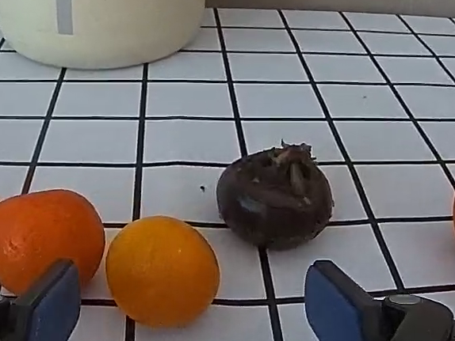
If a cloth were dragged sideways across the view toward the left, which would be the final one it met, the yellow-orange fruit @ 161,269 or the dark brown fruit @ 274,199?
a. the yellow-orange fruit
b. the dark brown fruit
a. the yellow-orange fruit
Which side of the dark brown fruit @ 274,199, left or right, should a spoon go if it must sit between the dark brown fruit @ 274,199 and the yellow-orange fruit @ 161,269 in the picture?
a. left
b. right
a. left
